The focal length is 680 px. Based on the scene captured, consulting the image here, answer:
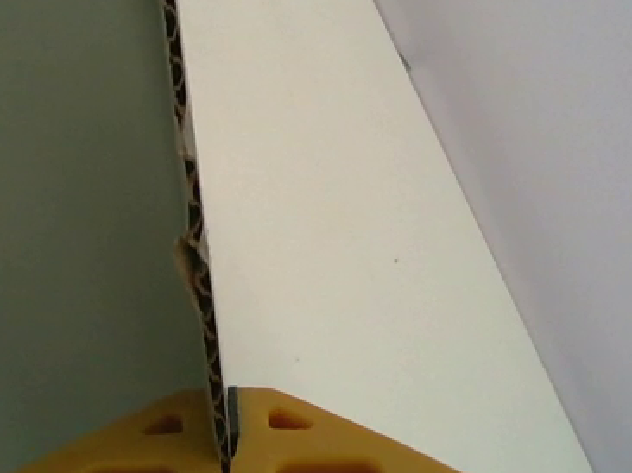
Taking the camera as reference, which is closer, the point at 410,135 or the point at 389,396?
the point at 389,396

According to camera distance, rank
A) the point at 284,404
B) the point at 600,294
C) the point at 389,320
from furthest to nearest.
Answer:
the point at 600,294
the point at 389,320
the point at 284,404

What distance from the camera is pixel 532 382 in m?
0.49

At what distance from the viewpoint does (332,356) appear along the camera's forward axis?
1.021 feet

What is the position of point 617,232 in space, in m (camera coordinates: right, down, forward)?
(0.197, -0.004, 0.473)

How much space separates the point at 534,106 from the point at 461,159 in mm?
58

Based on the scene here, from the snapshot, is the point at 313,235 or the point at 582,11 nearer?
the point at 313,235

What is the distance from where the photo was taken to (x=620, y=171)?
0.45m

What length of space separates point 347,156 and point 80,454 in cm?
29.3

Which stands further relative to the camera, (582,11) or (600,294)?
(600,294)

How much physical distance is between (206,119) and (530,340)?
326mm

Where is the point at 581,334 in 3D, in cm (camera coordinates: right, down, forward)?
(18.8, 6.8, 51.6)

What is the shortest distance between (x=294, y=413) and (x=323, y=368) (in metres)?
0.22

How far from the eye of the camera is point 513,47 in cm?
44.7

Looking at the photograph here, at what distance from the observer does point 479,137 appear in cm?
48.4

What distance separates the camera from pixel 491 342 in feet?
1.47

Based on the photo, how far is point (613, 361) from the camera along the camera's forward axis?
20.27 inches

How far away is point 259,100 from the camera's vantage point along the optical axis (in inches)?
12.04

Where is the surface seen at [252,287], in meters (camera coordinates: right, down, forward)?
(-0.026, 0.020, 0.277)

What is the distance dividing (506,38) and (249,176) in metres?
0.24

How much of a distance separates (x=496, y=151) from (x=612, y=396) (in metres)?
0.20

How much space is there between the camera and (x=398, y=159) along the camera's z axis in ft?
1.31

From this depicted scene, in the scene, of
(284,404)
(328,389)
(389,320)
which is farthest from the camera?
(389,320)
